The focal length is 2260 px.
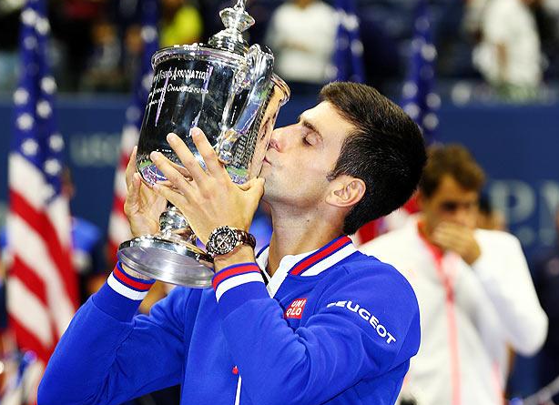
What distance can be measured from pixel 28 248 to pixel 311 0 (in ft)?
20.4

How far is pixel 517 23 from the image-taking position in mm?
18958

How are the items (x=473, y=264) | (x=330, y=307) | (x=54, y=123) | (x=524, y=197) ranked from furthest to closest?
(x=524, y=197), (x=54, y=123), (x=473, y=264), (x=330, y=307)

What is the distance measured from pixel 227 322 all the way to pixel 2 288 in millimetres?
8407

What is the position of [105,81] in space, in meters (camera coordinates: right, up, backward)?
(-1.51, 1.05, -19.51)

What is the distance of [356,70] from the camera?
14415 millimetres

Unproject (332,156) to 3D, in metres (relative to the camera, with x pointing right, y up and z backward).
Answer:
(0.13, 0.11, -5.31)

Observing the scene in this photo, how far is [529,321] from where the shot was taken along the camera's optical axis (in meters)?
8.89

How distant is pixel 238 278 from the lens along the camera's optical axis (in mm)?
4727

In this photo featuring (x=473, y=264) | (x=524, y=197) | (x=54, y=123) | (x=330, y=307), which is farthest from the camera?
(x=524, y=197)

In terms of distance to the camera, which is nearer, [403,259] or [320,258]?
[320,258]

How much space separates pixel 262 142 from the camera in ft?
17.0

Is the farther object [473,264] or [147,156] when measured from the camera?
[473,264]

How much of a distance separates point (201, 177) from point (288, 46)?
13.8 meters

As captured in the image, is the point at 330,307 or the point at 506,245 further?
the point at 506,245

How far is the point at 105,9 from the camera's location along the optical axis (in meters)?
21.7

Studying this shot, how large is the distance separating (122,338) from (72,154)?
13425 mm

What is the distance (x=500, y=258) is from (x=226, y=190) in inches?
180

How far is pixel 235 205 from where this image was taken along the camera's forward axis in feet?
15.7

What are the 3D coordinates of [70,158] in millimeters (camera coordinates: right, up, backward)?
(-1732, 362, -18712)

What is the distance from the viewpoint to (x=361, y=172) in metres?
5.32

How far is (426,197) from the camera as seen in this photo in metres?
9.61

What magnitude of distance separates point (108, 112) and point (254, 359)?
1407cm
